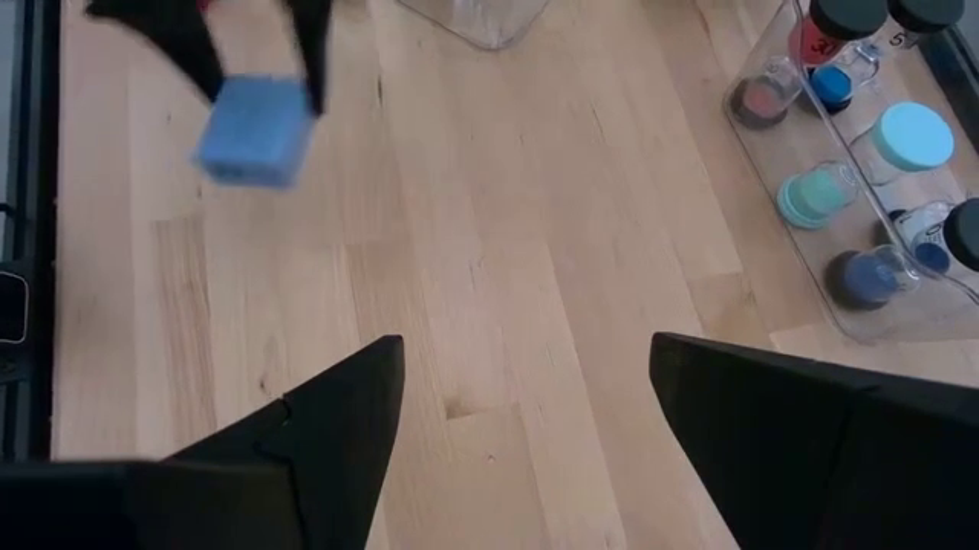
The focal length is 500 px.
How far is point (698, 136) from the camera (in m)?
0.399
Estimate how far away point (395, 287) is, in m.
0.343
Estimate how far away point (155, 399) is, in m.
0.309
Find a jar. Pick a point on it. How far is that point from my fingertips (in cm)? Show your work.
Where the fingertips would meet: at (536, 357), depth ~ 10.9 cm
Jar: at (906, 145), depth ~ 28.9 cm
Forward = object depth - fingertip depth = 28.9 - 10.9 = 18.0 cm
Right of the fingertips ~ 23.5 cm
Down from the fingertips ~ -9.3 cm
Straight-line distance = sqrt(forward**2 + right**2 + down**2) = sqrt(18.0**2 + 23.5**2 + (-9.3)**2) = 31.0 cm
